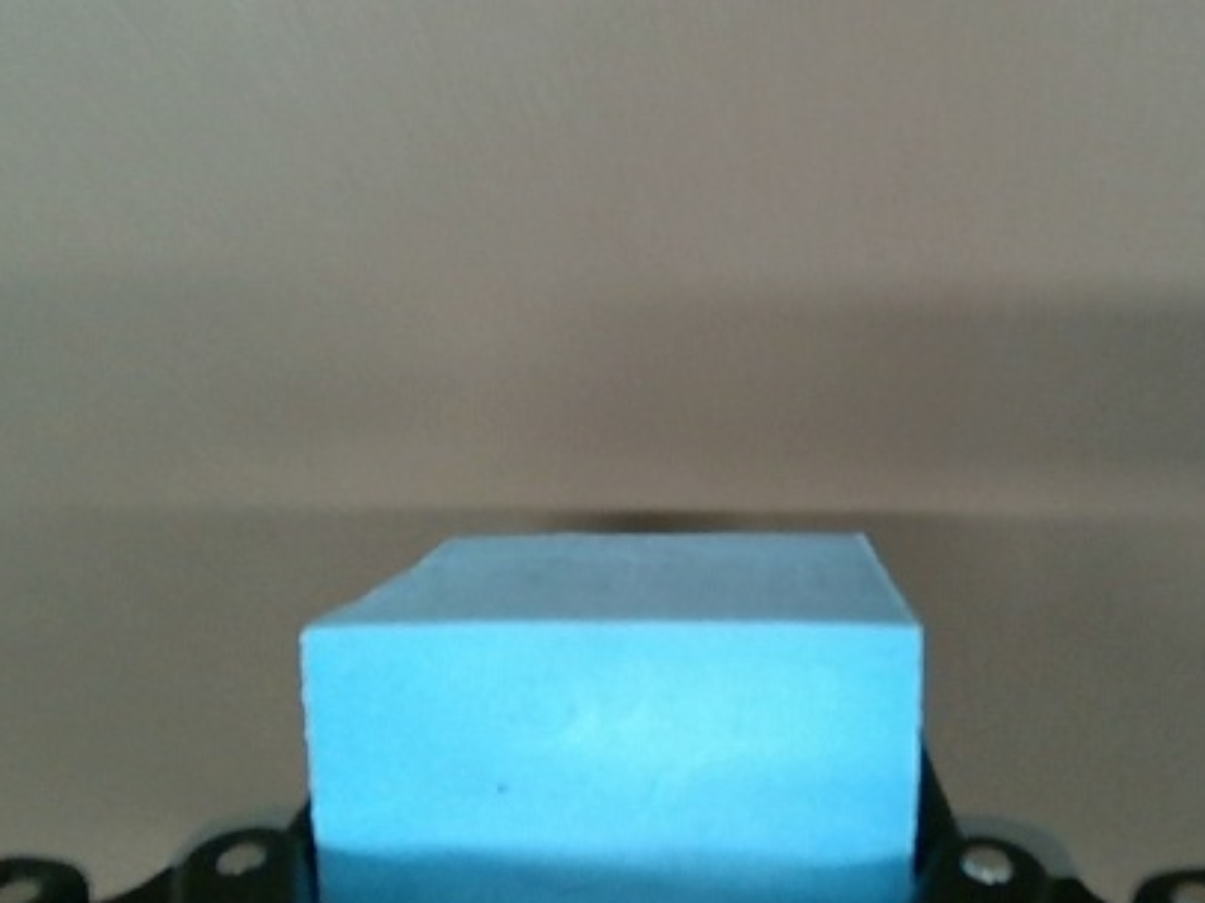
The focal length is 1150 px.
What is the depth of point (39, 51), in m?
0.19
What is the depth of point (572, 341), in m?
0.20
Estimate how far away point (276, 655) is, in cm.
20.4
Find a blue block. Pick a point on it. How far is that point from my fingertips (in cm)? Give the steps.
Where the fingertips would meet: pixel (654, 753), depth ≈ 16.4 cm
Blue block: pixel (614, 762), depth ≈ 11.4 cm
Forward = object depth - fingertip depth = 11.4 - 16.4 = -5.0 cm
Right of the fingertips ≈ -0.1 cm
Down from the fingertips ≈ -1.7 cm
Straight-line distance = sqrt(forward^2 + right^2 + down^2) = sqrt((-5.0)^2 + (-0.1)^2 + (-1.7)^2) = 5.3 cm
